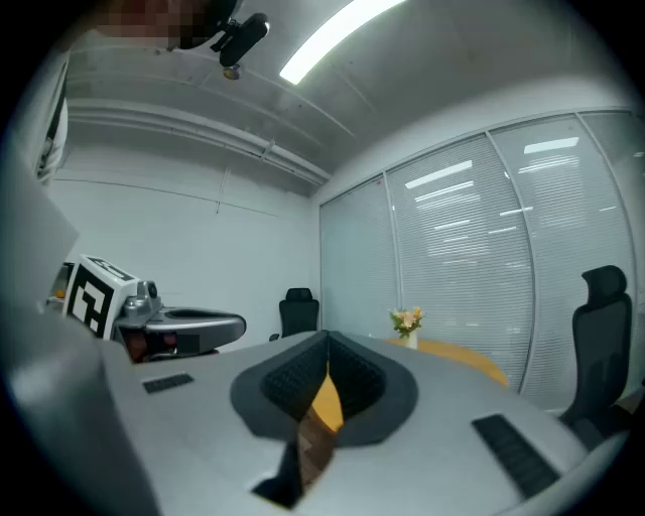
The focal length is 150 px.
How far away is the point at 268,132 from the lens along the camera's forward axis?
203.9cm

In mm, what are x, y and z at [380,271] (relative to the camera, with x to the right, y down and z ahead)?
(555, 152, 1487)

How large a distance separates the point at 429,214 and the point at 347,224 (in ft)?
3.22

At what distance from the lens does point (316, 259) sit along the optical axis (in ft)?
7.40

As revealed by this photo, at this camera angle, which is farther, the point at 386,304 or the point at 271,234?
the point at 271,234

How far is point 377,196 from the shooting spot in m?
1.59

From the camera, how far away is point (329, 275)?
2.04 metres

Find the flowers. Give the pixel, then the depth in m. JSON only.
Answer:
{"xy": [407, 320], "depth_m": 0.726}

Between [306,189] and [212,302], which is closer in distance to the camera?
[212,302]

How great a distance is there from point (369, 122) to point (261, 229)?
215.8 cm

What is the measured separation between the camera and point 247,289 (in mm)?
1747

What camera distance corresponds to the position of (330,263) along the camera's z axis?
205.5cm

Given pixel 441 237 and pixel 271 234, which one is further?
pixel 271 234

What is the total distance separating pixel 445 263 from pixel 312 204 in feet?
6.89

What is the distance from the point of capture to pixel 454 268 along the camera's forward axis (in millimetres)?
977

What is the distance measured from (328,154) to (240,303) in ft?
8.72

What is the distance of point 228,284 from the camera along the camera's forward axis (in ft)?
5.29

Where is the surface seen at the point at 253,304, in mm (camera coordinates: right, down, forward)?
(-907, 606, 1758)
